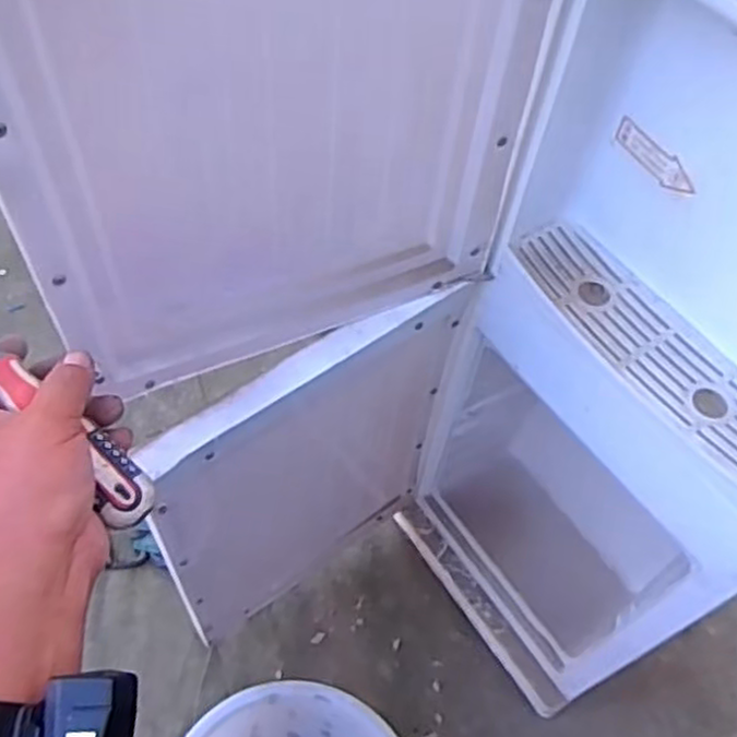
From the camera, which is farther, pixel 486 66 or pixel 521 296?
pixel 521 296

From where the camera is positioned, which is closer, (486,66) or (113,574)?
(486,66)

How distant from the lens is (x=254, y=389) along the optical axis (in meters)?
0.551

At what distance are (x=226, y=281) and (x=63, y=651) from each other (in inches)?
9.79

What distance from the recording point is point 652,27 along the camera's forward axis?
1.477 feet

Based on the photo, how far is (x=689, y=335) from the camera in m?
0.538

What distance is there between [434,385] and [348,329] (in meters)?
0.189

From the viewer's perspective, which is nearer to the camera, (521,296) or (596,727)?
(521,296)

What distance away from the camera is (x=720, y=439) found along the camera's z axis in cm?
49.9

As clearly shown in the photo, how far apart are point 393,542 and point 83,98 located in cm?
73.5

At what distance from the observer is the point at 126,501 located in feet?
1.350

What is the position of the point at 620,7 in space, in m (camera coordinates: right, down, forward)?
(0.132, -0.191, 0.434)

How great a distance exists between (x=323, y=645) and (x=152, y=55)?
2.388 ft

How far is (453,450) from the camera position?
2.853 ft

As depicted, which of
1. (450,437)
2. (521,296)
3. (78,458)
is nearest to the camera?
(78,458)

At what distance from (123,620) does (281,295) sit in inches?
21.72

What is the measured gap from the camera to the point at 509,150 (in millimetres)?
507

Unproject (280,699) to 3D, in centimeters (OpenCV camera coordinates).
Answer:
(-9.6, 35.1, 82.7)

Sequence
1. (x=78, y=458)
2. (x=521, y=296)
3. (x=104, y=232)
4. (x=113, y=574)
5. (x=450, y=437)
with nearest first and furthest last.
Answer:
(x=78, y=458), (x=104, y=232), (x=521, y=296), (x=450, y=437), (x=113, y=574)

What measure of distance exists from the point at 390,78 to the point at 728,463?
0.304 meters

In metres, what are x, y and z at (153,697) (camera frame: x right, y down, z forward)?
(-0.244, 0.371, 0.872)

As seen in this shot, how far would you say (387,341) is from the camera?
1.969ft

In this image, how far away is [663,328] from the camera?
542 mm
